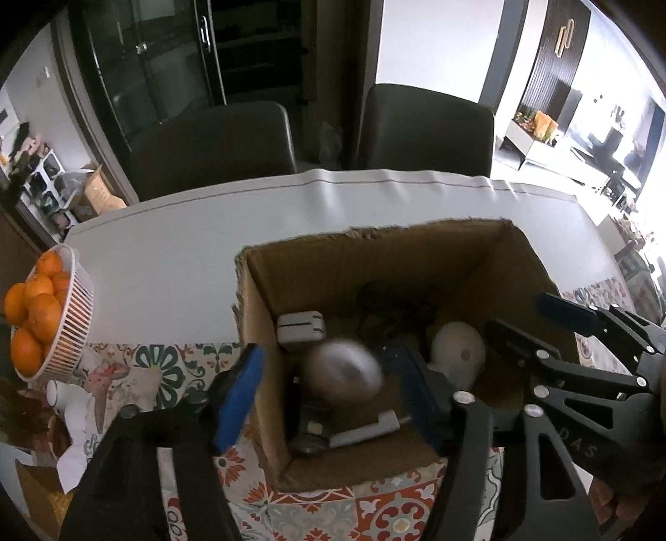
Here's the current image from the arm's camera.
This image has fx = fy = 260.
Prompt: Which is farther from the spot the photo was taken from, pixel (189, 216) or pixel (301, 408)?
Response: pixel (189, 216)

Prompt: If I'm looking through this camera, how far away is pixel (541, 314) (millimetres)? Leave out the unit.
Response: 143

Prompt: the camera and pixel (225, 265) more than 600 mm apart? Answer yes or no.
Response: no

